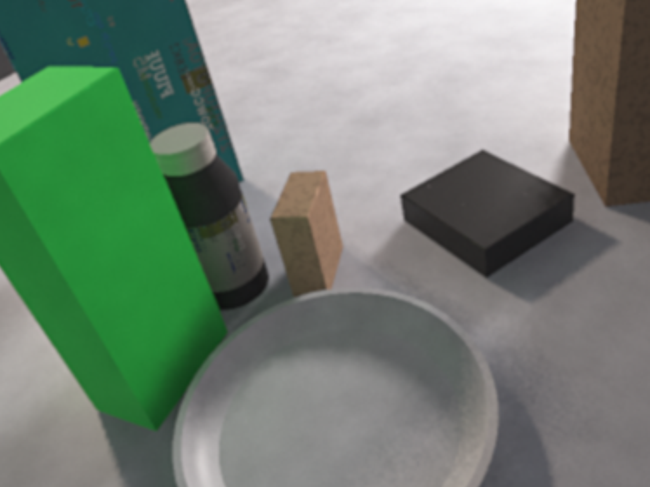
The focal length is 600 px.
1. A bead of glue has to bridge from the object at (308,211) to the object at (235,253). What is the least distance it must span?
about 1.9 cm
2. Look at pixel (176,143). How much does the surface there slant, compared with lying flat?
about 1°
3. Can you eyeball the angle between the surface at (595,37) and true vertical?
about 0°
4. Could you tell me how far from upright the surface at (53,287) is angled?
about 0°
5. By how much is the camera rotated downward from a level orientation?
about 39°
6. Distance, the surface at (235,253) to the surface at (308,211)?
about 5.0 cm
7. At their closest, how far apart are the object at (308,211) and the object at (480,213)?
about 4.3 cm
